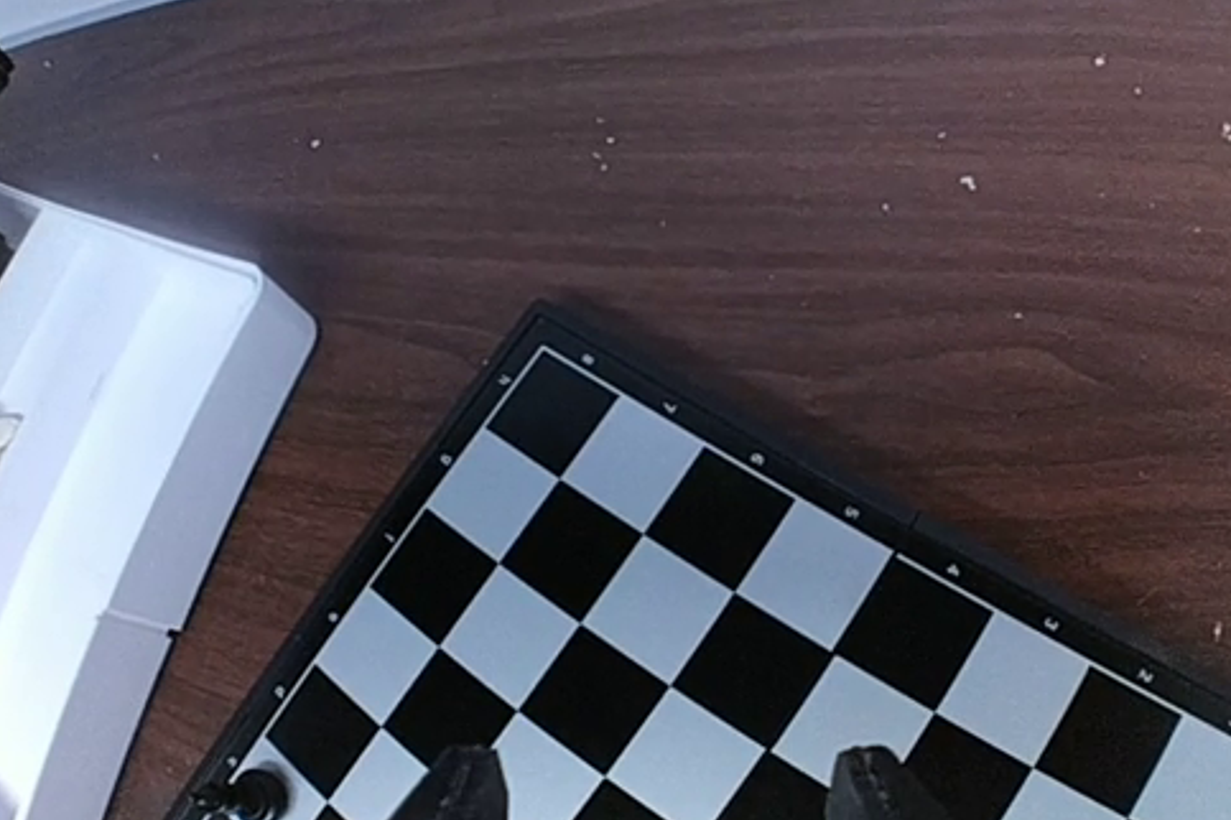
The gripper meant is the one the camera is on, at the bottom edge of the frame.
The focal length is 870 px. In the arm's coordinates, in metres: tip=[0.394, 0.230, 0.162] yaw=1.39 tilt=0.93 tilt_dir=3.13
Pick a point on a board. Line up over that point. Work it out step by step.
Board: pixel (768, 597)
Where the gripper would land: (779, 773)
Offset right in the image ≈ -0.001 m
Offset up in the image ≈ 0.049 m
Image right, in the arm's axes = (cos(yaw), sin(yaw)) = (cos(1.39), sin(1.39)) = (0.180, 0.984)
Image up, in the arm's axes = (-sin(yaw), cos(yaw)) = (-0.984, 0.180)
Move = offset right × image right + offset up × image up = -0.001 × (0.180, 0.984) + 0.049 × (-0.984, 0.180) = (-0.048, 0.008) m
New position = tip + move = (0.394, 0.230) + (-0.048, 0.008) = (0.346, 0.238) m
Distance to move = √((-0.048)² + 0.008²) = 0.049 m
Lined up already (within 0.02 m)? 0.049 ≥ 0.02, so no
